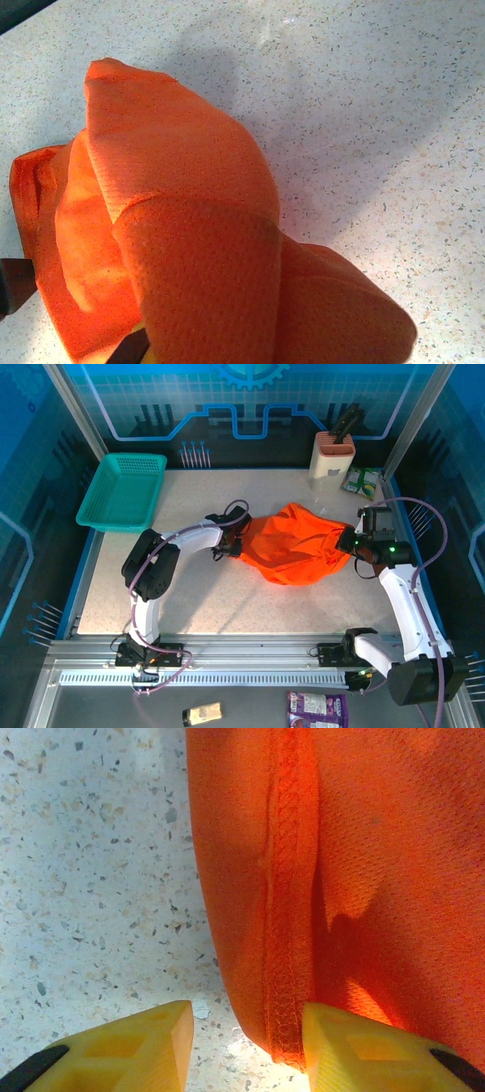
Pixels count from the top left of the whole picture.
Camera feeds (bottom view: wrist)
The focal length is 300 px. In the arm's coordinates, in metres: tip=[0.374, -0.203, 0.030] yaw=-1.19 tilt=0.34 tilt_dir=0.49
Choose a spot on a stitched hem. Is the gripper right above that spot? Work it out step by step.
Stitched hem: at (288, 917)
Where the gripper would land: (246, 1015)
Gap right in the picture ≈ 0.011 m
Gap up in the picture ≈ 0.033 m
Picture right, in the arm's axes = (cos(yaw), sin(yaw)) = (cos(-1.19), sin(-1.19)) = (0.372, -0.928)
Picture up, in the arm's axes = (-sin(yaw), cos(yaw)) = (0.928, 0.372)
Move = gap right × picture right + gap up × picture up = 0.011 × (0.372, -0.928) + 0.033 × (0.928, 0.372) = (0.035, 0.002) m
New position = tip + move = (0.374, -0.203) + (0.035, 0.002) = (0.409, -0.201) m
Length of the move = √(0.035² + 0.002²) = 0.035 m
Lined up (within 0.02 m)? 0.035 ≥ 0.02, so no
